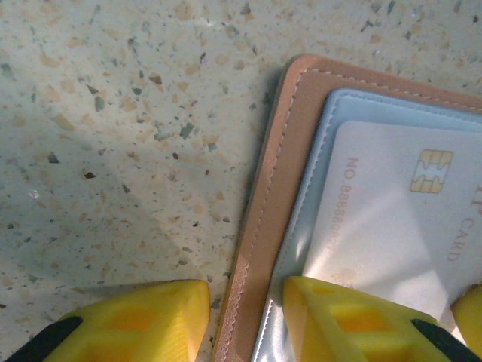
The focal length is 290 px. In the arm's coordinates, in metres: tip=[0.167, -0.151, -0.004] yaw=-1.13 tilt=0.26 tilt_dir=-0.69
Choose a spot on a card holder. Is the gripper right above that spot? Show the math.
Card holder: pixel (271, 188)
Spot straight below the gripper: (245, 288)
Offset right in the image ≈ 0.007 m
Offset up in the image ≈ 0.035 m
Image right, in the arm's axes = (cos(yaw), sin(yaw)) = (cos(-1.13), sin(-1.13)) = (0.427, -0.904)
Image up, in the arm's axes = (-sin(yaw), cos(yaw)) = (0.904, 0.427)
Move = offset right * image right + offset up * image up = 0.007 * (0.427, -0.904) + 0.035 * (0.904, 0.427) = (0.035, 0.009) m
New position = tip + move = (0.167, -0.151) + (0.035, 0.009) = (0.202, -0.142) m
Length of the move = sqrt(0.035^2 + 0.009^2) = 0.036 m
Lined up (within 0.02 m)? 0.036 >= 0.02, so no
